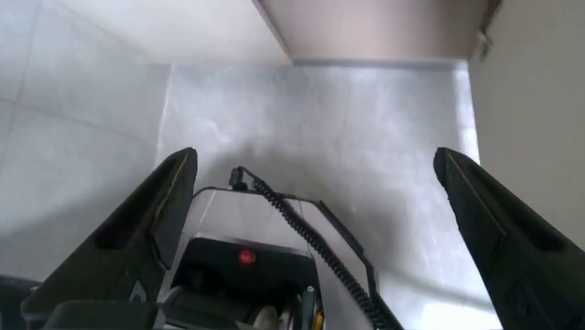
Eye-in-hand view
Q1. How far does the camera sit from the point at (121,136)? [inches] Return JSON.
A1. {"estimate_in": 32.7}

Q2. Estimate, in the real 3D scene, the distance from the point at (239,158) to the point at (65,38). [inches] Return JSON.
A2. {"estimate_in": 18.4}

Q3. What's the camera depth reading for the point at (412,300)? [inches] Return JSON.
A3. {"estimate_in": 28.3}

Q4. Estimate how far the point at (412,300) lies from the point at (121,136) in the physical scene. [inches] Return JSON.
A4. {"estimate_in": 32.6}

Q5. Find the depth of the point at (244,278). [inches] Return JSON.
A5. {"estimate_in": 23.2}

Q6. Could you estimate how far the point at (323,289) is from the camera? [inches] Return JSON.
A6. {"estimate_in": 21.4}

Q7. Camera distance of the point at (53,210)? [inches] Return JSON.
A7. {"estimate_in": 27.3}

